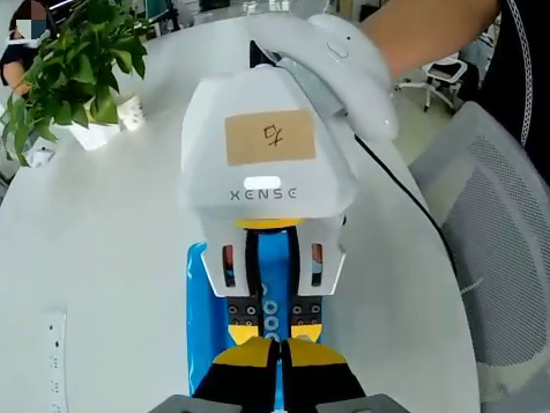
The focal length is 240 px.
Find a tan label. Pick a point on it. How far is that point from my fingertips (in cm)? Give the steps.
Where the fingertips would meet: at (284, 343), depth ~ 11.6 cm
Tan label: at (264, 135), depth ~ 6.5 cm
Forward = object depth - fingertip depth = 6.5 - 11.6 = -5.1 cm
Right of the fingertips ~ -0.7 cm
Down from the fingertips ~ -8.5 cm
Distance = sqrt(forward**2 + right**2 + down**2) = sqrt((-5.1)**2 + (-0.7)**2 + (-8.5)**2) = 9.9 cm
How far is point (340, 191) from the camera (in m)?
0.070
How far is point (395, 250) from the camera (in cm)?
28.5
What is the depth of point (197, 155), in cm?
6.8
